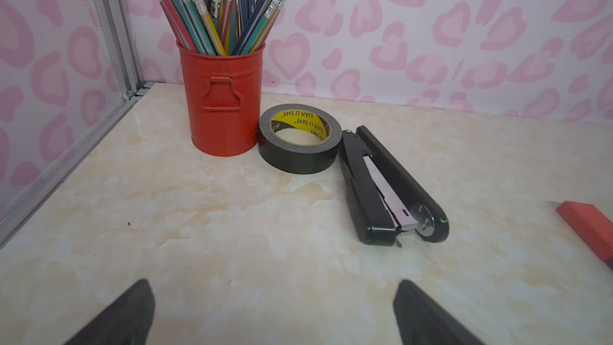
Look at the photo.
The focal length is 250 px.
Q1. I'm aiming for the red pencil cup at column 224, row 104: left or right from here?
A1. left

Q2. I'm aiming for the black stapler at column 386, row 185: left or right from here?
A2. right

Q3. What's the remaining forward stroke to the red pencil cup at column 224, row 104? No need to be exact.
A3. approx. 198 millimeters

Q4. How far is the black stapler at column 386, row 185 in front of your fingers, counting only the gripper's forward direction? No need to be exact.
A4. approx. 151 millimeters

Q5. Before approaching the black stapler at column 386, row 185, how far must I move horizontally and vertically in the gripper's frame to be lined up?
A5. right 118 millimeters, then down 57 millimeters

